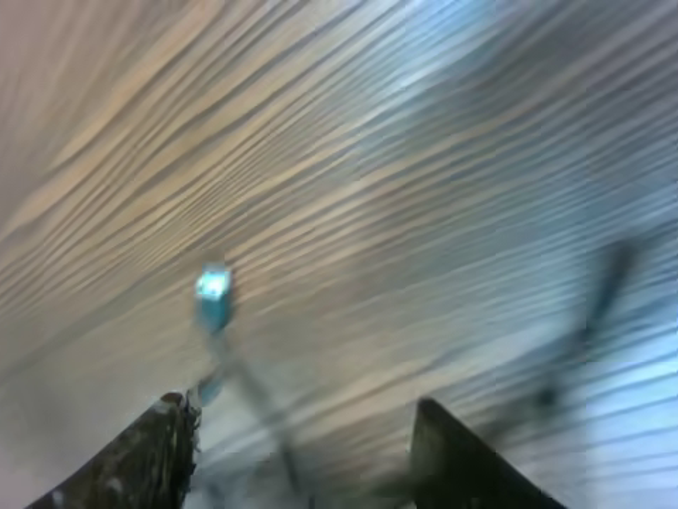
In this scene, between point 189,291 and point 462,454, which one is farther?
point 189,291

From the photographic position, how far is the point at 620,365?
0.525 feet

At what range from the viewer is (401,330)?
0.615 feet

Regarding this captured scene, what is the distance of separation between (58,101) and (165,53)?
0.071 meters

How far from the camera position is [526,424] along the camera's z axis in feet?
0.608

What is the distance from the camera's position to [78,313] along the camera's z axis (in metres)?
0.274

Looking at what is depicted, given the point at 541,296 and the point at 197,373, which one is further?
the point at 197,373

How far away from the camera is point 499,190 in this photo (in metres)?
0.148

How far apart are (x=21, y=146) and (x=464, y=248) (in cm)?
22.2

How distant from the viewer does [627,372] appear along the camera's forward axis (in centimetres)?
16.0

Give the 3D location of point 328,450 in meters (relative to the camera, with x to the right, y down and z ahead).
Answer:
(-0.006, 0.103, 0.241)

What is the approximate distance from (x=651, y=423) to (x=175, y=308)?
0.209 m

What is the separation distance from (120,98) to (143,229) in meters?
0.062

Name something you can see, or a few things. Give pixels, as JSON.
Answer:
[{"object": "thin cable", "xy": [254, 392]}]

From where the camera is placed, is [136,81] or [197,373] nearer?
[136,81]

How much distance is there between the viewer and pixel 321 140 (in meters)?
0.163

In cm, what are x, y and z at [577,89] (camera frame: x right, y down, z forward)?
(6.5, -4.5, 12.9)

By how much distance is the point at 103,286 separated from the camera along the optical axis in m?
0.251
